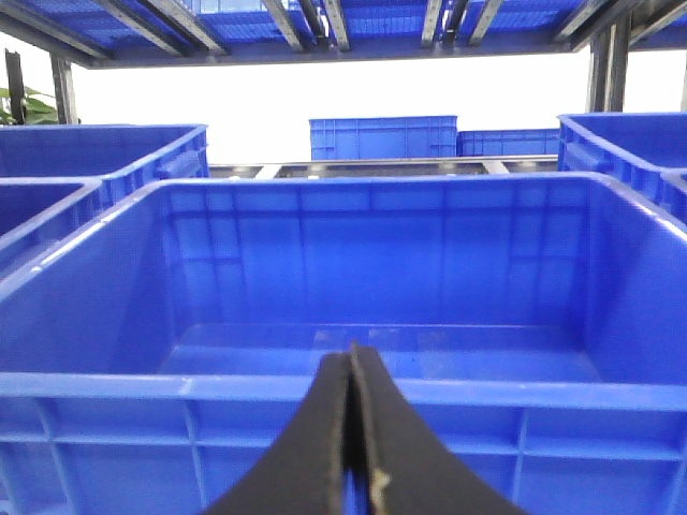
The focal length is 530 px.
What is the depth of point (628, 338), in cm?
41.6
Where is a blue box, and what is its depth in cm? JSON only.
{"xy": [528, 142], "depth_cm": 184.3}
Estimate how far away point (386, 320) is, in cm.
55.5
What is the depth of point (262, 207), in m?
0.517
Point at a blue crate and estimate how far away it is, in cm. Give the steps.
Pixel: (411, 136)
Opposite edges: (311, 139), (456, 136)
Span in pixels = sqrt((456 - 311)**2 + (139 - 136)**2) = 145 px
True span ~ 42.2 cm
Distance = focal length * true span / span in pixels = 530 * 42.2 / 145 = 154.2 cm
